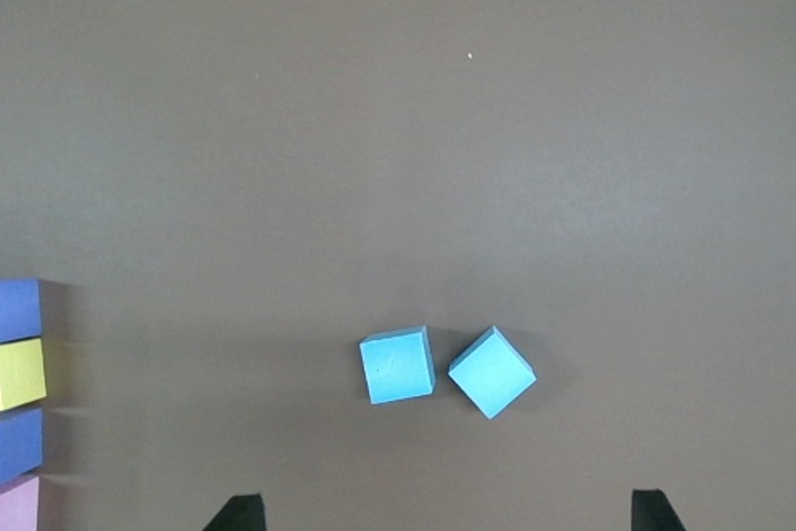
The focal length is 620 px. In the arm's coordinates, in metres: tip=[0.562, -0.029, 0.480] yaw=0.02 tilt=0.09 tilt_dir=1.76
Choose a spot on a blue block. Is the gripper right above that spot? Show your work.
Blue block: pixel (491, 371)
Where the gripper would land: (483, 322)
Error right in the picture ≈ 0.008 m
Error up in the picture ≈ -0.042 m
Picture right, in the arm's axes = (cos(yaw), sin(yaw)) = (cos(0.02), sin(0.02)) = (1.000, 0.020)
Picture up, in the arm's axes = (-sin(yaw), cos(yaw)) = (-0.020, 1.000)
Move = error right · picture right + error up · picture up = 0.008 · (1.000, 0.020) + (-0.042) · (-0.020, 1.000) = (0.009, -0.042) m
New position = tip + move = (0.562, -0.029) + (0.009, -0.042) = (0.571, -0.071) m
Length of the move = √(0.009² + (-0.042)²) = 0.043 m
Lined up (within 0.02 m)? 0.043 ≥ 0.02, so no
